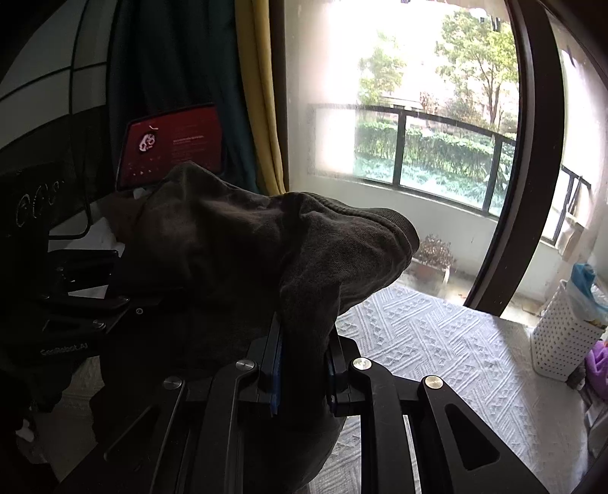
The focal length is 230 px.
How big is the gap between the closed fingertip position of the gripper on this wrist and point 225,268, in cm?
6.1

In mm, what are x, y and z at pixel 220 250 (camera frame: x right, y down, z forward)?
(-54, -6, 147)

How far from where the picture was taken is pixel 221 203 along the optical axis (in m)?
0.16

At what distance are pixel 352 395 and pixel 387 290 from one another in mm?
326

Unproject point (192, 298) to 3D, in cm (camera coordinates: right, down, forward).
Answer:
(-7.1, 2.4, 13.7)

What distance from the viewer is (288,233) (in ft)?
0.47

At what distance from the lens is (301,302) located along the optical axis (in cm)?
9.9

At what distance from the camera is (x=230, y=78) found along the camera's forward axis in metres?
0.25

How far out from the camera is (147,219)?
12.6 centimetres

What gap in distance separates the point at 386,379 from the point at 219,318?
0.327ft

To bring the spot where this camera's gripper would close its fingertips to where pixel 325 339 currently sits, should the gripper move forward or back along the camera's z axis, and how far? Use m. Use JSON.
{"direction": "back", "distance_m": 0.033}

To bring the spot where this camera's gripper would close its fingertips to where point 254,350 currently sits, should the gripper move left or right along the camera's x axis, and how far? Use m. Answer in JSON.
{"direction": "left", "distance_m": 0.021}

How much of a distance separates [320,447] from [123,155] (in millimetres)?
557

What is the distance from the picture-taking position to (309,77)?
0.31 m

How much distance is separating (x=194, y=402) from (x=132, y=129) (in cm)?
54.8

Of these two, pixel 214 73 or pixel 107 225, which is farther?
pixel 107 225

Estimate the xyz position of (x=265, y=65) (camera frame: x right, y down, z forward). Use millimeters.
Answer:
(-52, -276, 244)

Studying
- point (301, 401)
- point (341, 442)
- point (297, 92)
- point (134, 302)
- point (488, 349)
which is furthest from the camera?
point (297, 92)

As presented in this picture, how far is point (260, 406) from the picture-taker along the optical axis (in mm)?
64

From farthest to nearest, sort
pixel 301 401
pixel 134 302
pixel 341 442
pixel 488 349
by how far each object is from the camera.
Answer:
1. pixel 488 349
2. pixel 341 442
3. pixel 134 302
4. pixel 301 401

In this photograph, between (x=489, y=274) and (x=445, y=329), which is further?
(x=489, y=274)

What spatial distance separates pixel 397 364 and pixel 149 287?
271 millimetres

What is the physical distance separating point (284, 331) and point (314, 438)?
0.06m

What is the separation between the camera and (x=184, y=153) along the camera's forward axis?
1.208 ft

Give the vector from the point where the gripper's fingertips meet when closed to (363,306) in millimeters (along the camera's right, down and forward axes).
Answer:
(91, 33, 212)

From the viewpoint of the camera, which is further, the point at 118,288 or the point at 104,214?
the point at 104,214

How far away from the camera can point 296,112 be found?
1.124ft
